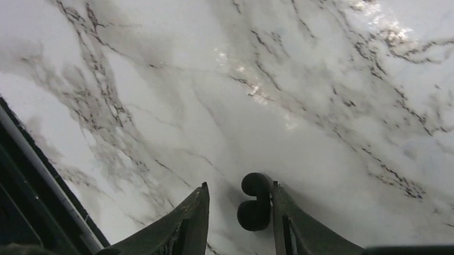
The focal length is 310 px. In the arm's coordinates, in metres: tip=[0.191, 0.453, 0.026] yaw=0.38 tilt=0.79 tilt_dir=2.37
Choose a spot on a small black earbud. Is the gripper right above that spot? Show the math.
Small black earbud: at (253, 213)
Spot straight below the gripper: (246, 190)
Offset right in the picture: about 0.004 m
Offset up in the picture: about -0.011 m
Picture right, in the arm's axes = (cos(yaw), sin(yaw)) = (cos(0.38), sin(0.38)) = (0.929, 0.371)
Picture up, in the arm's axes = (-sin(yaw), cos(yaw)) = (-0.371, 0.929)
Move = offset right * picture right + offset up * picture up = 0.004 * (0.929, 0.371) + (-0.011) * (-0.371, 0.929) = (0.008, -0.009) m
New position = tip + move = (0.191, 0.453) + (0.008, -0.009) = (0.199, 0.444) m
Length of the move = sqrt(0.008^2 + (-0.009)^2) = 0.012 m
Lined up (within 0.02 m)? 0.012 < 0.02, so yes
